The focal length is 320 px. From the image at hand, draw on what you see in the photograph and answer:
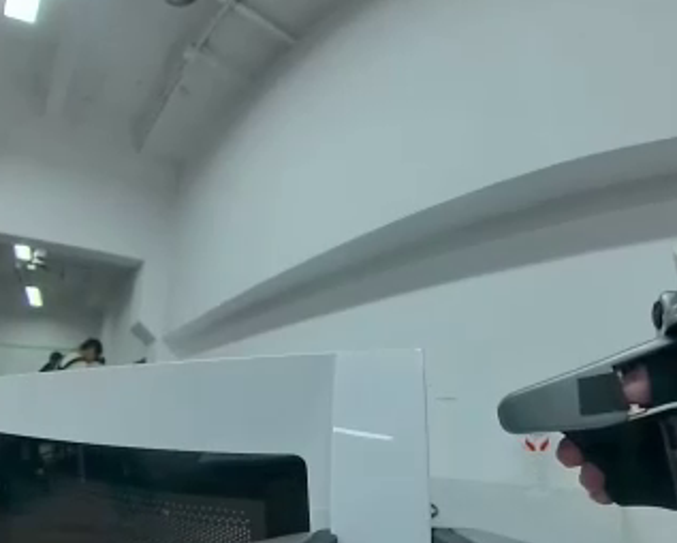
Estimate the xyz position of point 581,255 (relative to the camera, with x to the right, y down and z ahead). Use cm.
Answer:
(58.4, -7.3, 67.9)

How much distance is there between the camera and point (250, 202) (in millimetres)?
1675

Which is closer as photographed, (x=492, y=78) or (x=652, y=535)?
(x=652, y=535)

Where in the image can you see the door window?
(146, 514)

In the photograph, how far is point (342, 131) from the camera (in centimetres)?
127.0

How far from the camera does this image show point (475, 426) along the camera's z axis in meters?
0.728

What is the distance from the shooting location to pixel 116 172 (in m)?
2.561

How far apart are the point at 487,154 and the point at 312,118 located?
0.915 metres

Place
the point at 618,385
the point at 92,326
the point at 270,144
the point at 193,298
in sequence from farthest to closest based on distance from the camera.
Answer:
the point at 92,326
the point at 193,298
the point at 270,144
the point at 618,385

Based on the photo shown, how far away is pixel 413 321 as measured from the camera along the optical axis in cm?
97.6

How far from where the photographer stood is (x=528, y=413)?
14.9 cm

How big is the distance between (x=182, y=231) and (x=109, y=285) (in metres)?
3.418

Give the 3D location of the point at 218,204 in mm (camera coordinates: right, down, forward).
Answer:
(-720, -425, 2010)

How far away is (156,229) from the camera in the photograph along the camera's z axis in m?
2.681

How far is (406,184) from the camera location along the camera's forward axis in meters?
0.947

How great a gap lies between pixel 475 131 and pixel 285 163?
90.9cm

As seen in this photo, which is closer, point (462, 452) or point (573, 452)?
point (573, 452)

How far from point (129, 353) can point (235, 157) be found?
9.356 ft
